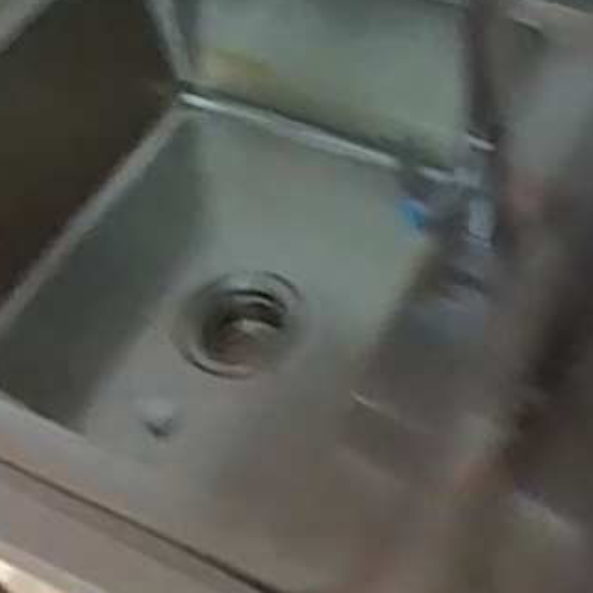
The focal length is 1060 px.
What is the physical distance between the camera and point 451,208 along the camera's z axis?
677mm

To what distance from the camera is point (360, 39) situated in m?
1.100

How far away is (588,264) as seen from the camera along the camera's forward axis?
60.6 cm

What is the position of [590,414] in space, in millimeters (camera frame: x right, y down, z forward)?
(171, 69, 606)

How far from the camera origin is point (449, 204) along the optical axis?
67.5 centimetres

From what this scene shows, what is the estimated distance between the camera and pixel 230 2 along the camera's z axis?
105.3 centimetres

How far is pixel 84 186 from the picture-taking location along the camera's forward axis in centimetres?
114.2

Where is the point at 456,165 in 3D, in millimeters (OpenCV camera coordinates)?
(103, -84, 674)

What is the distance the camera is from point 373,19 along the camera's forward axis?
1079 millimetres

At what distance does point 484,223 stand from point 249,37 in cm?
49.1

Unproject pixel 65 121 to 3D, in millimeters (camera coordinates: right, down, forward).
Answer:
(-220, -169, 1042)

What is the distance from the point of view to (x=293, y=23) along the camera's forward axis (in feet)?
3.554

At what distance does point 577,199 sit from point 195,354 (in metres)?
0.456

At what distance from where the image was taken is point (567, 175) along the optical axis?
65.7 centimetres
